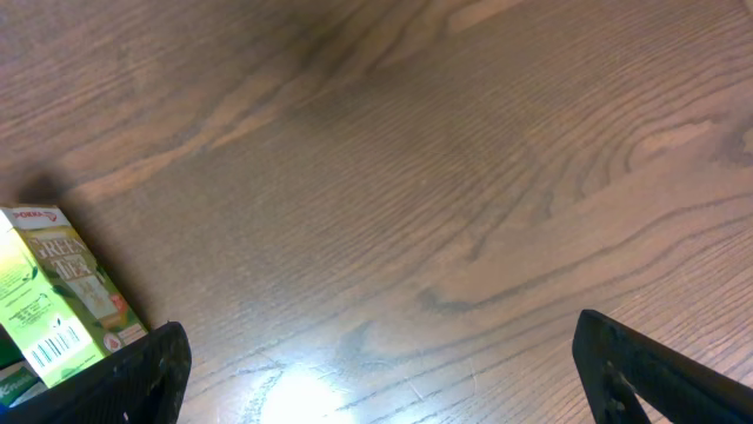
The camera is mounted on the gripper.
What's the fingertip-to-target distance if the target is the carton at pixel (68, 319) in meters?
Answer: 0.239 meters.
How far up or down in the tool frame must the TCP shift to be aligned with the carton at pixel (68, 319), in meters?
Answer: Down: 0.089 meters.
